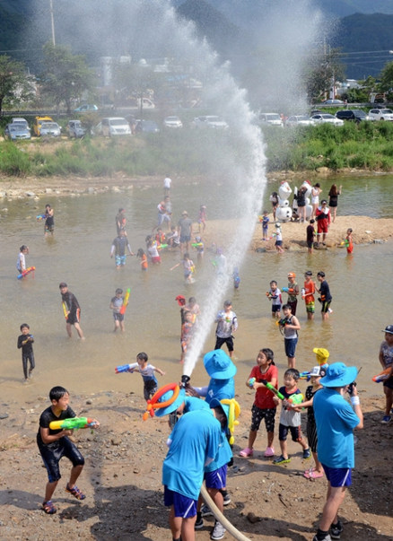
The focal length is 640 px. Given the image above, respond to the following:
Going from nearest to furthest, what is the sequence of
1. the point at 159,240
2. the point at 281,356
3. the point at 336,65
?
the point at 281,356, the point at 159,240, the point at 336,65

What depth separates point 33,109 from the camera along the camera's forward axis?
57.0 metres

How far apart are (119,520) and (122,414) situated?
10.00 ft

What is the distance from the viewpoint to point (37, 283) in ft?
57.8

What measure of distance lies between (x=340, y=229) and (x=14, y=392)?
49.1ft

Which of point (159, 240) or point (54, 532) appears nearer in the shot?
point (54, 532)

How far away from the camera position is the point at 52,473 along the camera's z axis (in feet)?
22.6

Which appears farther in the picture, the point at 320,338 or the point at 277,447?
the point at 320,338

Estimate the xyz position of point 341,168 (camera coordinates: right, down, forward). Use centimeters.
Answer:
(935, -660, 4150)

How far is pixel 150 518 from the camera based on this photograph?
682 cm

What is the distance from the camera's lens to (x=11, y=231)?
967 inches

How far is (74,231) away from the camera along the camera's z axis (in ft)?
80.5

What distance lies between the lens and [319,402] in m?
6.21

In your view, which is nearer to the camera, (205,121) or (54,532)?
(54,532)

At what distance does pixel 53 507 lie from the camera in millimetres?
6969

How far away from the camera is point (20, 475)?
7.80 metres

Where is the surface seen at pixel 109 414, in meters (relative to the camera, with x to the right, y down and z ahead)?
(-1.33, 2.18, 9.74)

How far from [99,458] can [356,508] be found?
3.25 m

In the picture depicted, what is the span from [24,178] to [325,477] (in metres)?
31.9

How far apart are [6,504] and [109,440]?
6.08 feet

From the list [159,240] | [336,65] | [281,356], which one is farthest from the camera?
[336,65]

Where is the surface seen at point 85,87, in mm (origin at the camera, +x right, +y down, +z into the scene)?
(-8951, -14785, 51938)

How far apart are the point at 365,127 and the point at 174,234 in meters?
31.2
